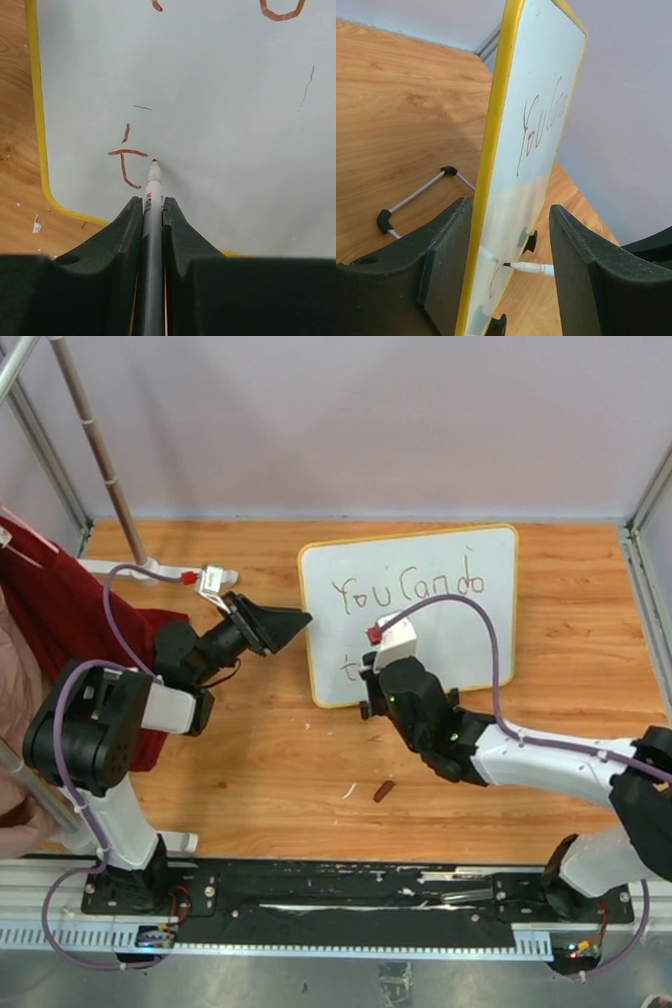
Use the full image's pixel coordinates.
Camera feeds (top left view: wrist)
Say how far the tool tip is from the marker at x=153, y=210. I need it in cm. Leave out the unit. 2.0
